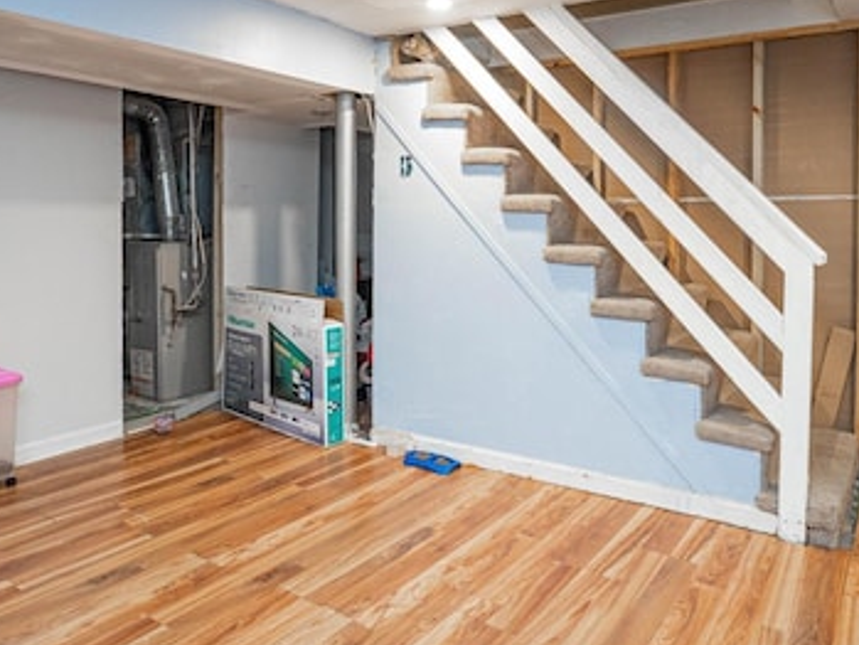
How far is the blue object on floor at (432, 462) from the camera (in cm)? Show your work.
Endpoints: (403, 454), (460, 468)
Real size ≈ 31.2 cm
Size in the image = √((460 − 403)² + (468 − 454)²) = 59 px
Focal length ≈ 690 px
Depth = focal length × real size ÷ size in the image = 690 × 31.2 ÷ 59 = 364.9 cm
